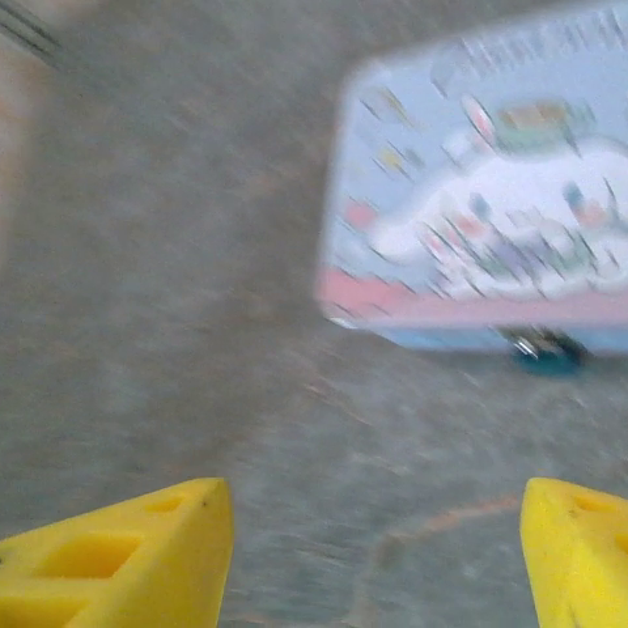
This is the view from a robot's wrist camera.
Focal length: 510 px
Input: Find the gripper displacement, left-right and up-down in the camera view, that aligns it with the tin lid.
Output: Right 6.7 cm, then up 3.7 cm
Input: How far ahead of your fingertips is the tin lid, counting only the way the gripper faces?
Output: Around 12.3 cm
